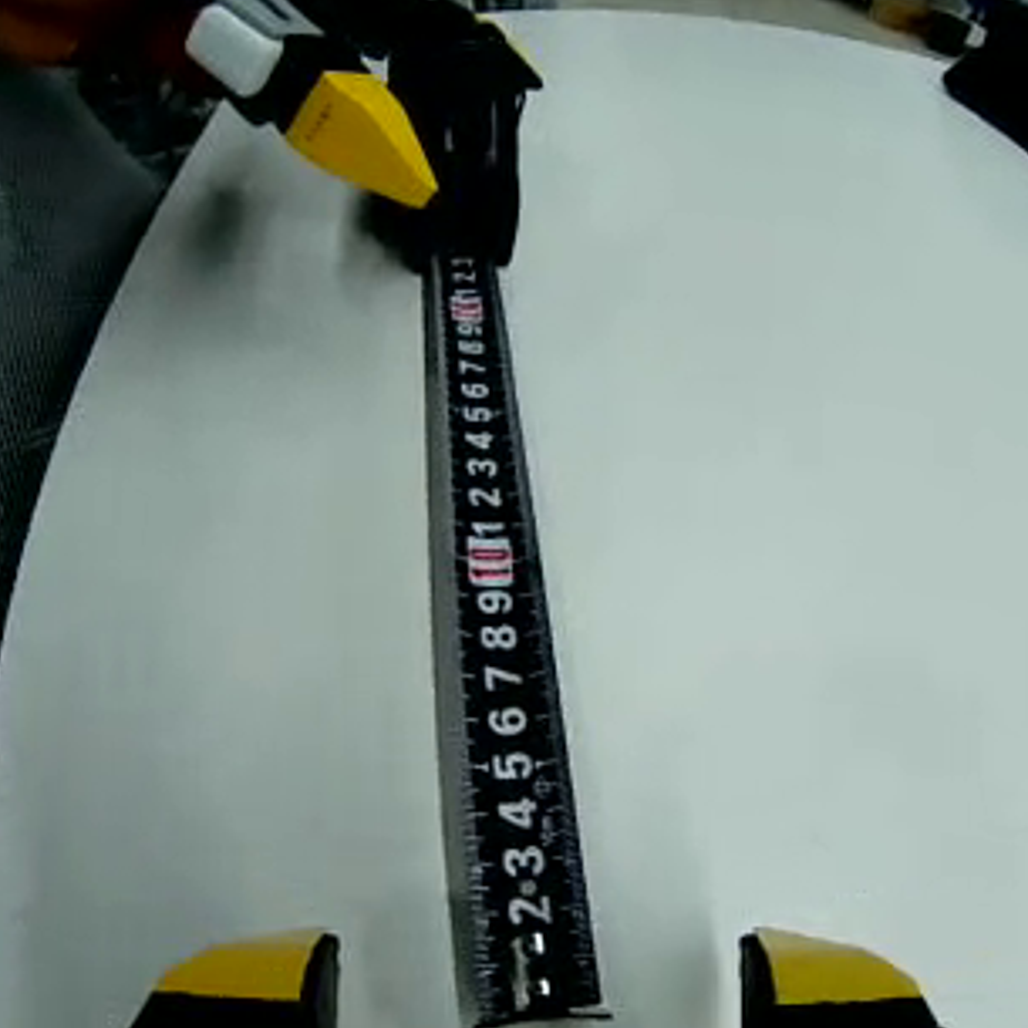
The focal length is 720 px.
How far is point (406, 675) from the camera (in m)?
0.17
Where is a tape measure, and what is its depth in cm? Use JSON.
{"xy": [524, 925], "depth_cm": 12.6}
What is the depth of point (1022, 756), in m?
0.15
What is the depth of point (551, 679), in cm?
15.4
